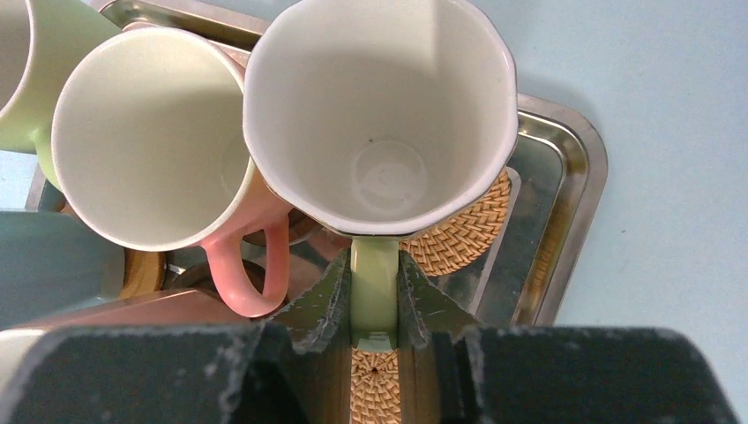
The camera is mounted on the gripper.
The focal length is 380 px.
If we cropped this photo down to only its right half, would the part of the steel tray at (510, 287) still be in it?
Yes
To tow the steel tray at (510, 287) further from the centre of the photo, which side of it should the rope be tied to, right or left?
Right
